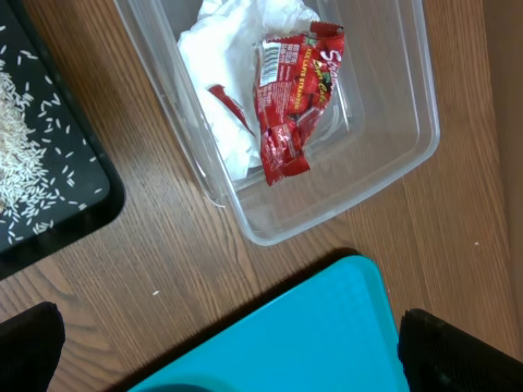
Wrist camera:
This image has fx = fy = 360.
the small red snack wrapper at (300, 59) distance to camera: 26.7 cm
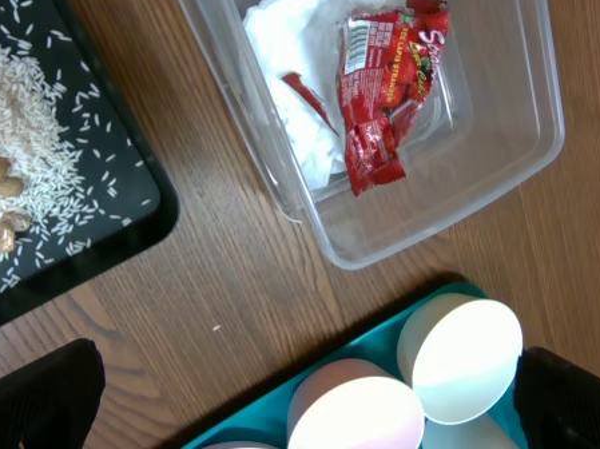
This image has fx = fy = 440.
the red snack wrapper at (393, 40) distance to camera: 27.1 cm
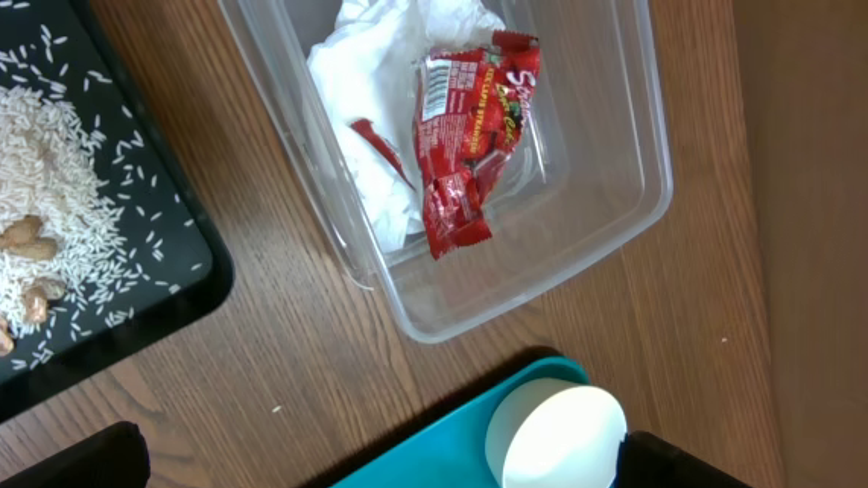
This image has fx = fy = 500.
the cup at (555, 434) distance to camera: 37.9 cm
